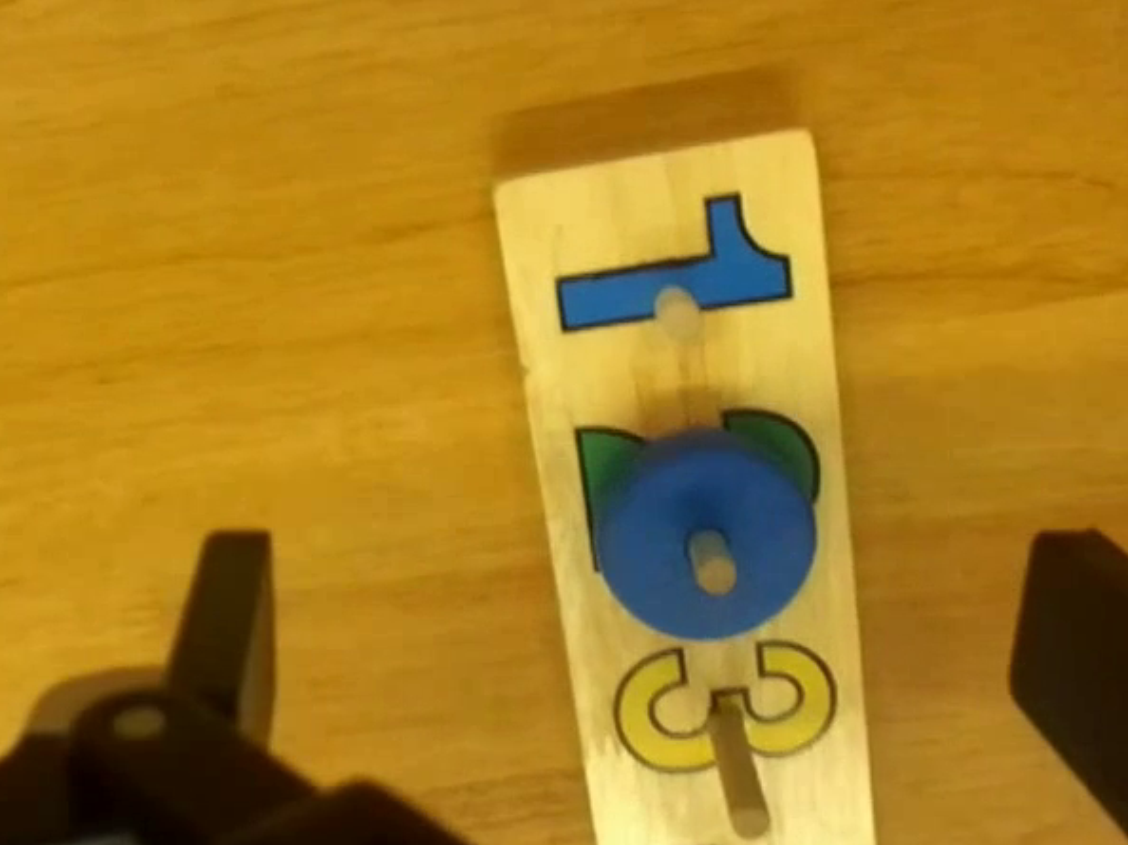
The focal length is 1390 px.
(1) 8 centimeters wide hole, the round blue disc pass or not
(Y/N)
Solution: Y.
